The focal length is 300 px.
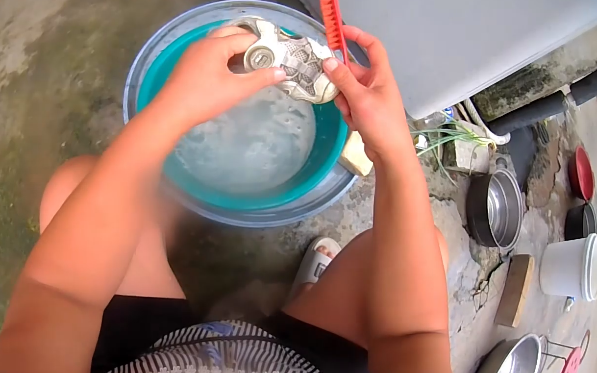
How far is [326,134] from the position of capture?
0.53m

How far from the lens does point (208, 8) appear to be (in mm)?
616

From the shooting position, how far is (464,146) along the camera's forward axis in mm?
1005

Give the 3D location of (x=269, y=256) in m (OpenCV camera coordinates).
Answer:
(-0.074, 0.184, 0.779)

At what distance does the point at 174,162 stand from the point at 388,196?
36.5 cm

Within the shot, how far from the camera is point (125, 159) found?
0.23m

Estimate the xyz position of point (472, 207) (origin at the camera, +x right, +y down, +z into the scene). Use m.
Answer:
(0.674, 0.066, 1.011)

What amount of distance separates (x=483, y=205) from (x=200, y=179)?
93.0cm

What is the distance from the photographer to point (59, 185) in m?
0.26

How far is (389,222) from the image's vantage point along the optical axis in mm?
323

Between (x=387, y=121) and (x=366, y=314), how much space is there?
235mm

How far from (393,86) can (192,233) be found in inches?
23.83

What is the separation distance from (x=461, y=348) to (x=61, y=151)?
5.213ft

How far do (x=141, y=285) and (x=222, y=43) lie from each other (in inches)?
11.55

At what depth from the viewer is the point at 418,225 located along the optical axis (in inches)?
12.10

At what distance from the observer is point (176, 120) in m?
0.26

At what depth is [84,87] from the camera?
27.70 inches

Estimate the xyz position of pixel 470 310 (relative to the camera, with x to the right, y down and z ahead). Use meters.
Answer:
(0.731, 0.466, 1.006)
